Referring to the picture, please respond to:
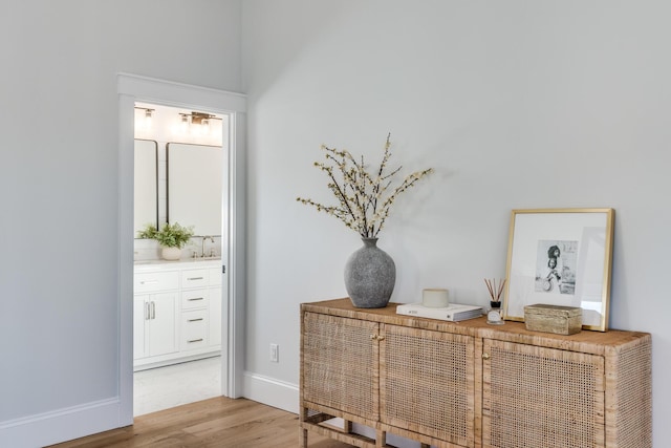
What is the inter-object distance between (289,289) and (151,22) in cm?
185

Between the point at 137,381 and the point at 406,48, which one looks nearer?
the point at 406,48

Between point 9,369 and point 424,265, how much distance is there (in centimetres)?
221

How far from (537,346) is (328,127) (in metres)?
1.86

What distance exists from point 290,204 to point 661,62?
7.17 feet

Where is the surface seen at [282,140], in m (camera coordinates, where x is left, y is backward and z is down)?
(0.34, -3.85, -0.54)

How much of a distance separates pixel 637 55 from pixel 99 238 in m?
2.86

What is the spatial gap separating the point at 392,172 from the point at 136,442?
201 cm

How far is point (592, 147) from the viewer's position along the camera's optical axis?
2.47 m

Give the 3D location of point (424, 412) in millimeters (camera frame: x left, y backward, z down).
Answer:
(-377, -2562, 802)

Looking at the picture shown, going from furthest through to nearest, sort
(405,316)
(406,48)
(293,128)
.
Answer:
(293,128), (406,48), (405,316)

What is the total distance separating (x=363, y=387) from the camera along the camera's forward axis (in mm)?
2791

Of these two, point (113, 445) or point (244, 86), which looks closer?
point (113, 445)

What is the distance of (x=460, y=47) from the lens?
2.91 meters

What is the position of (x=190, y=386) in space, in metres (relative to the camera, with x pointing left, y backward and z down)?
(1.06, -4.42, 1.19)

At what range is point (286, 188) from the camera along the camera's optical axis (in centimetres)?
381

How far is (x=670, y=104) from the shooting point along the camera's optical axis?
7.41 feet

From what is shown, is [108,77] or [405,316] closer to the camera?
[405,316]

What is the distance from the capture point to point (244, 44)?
413 cm

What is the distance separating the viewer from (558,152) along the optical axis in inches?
101

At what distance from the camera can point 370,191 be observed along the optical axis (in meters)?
3.32

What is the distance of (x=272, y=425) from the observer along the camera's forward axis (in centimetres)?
352

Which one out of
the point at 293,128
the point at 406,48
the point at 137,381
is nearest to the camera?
the point at 406,48
